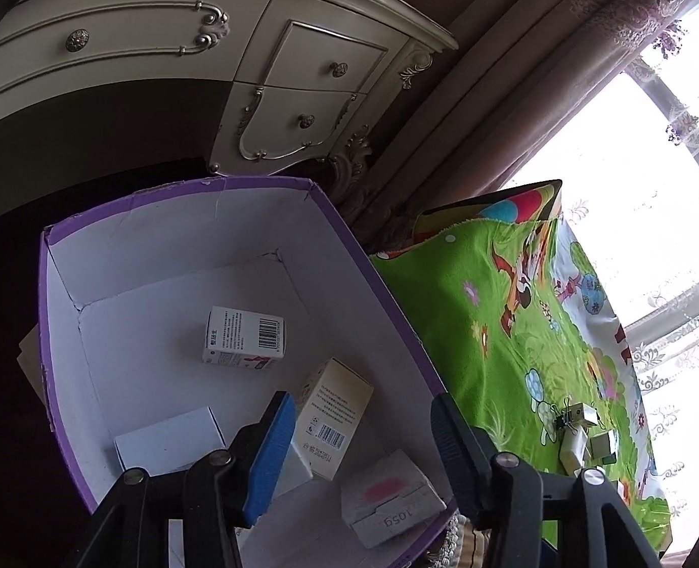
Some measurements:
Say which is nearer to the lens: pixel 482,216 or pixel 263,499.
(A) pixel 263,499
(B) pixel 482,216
(A)

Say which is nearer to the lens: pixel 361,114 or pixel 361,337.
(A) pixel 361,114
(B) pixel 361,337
(B)

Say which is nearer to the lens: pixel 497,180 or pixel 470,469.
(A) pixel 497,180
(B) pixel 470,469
(B)

